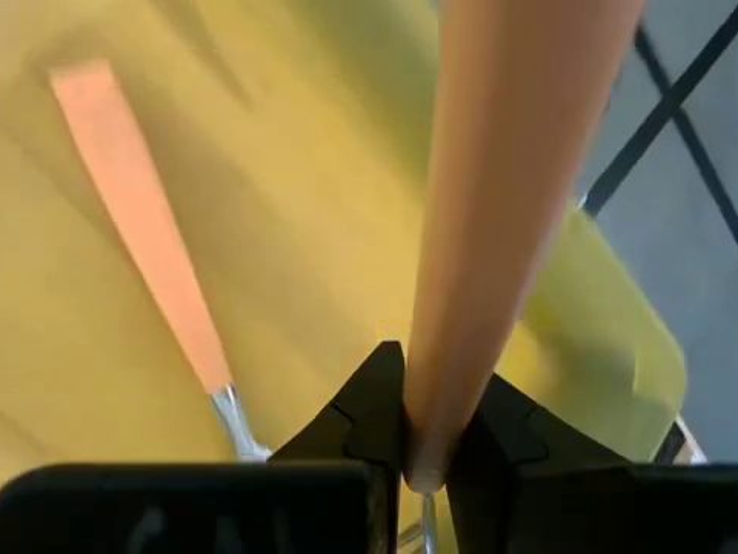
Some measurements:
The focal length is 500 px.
Straight-line distance, the held orange handle at <503, 200> to the yellow bin at <56, 293>? [inches] Digits only.

6.1

Straight-line distance, the point at <216, 159> to the point at <268, 268>? [inches] Digits only.

1.7

Straight-line distance, the point at <37, 213> to the point at <219, 105>? [inches] Digits only.

2.6

Straight-line distance, the point at <655, 348> to the point at <96, 436>? [inches] Digits only.

8.1

How much further from the lens than the yellow bin at <56, 293> is the point at <268, 268>? [inches] Digits only.

1.1

the camera and the held orange handle at <503, 200> less than 4 in apart? (Y/N)

Y.

what is distance of the point at <216, 159> to the camera
[inches] Digits only.

6.8

Please report the distance between the lens and the point at <655, 348>. [inches] Digits only.

7.7

